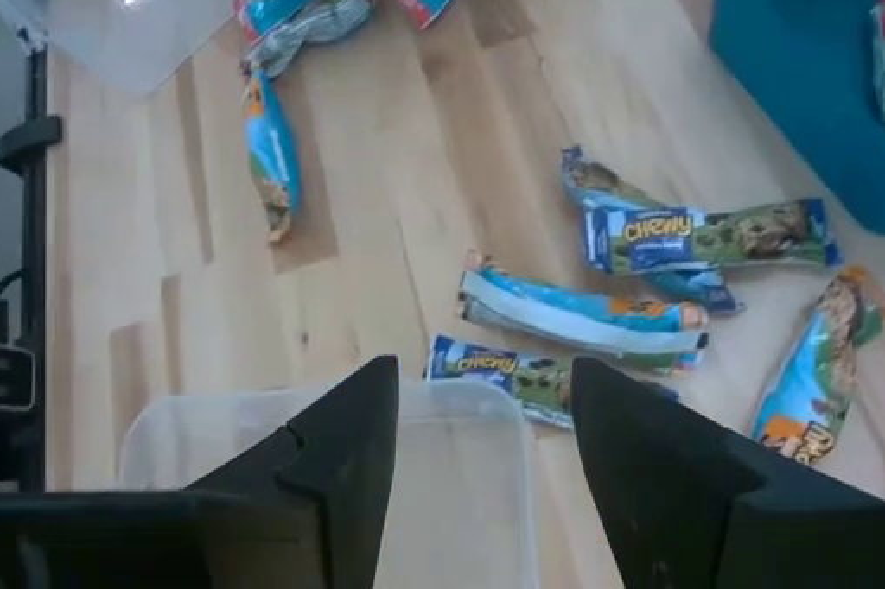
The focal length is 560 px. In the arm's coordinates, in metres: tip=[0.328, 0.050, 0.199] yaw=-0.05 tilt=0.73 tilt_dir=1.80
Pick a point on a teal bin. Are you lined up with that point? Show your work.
Teal bin: at (858, 164)
Going straight down, the gripper lands at: (543, 442)
Offset right in the picture ≈ 0.165 m
Offset up in the picture ≈ 0.129 m
Picture right, in the arm's axes = (cos(yaw), sin(yaw)) = (cos(-0.05), sin(-0.05)) = (0.999, -0.050)
Picture up, in the arm's axes = (-sin(yaw), cos(yaw)) = (0.050, 0.999)
Move = offset right · picture right + offset up · picture up = 0.165 · (0.999, -0.050) + 0.129 · (0.050, 0.999) = (0.171, 0.121) m
Goal = tip + move = (0.328, 0.050) + (0.171, 0.121) = (0.499, 0.171) m
Length of the move = √(0.171² + 0.121²) = 0.209 m
Lined up (within 0.02 m)? 0.209 ≥ 0.02, so no
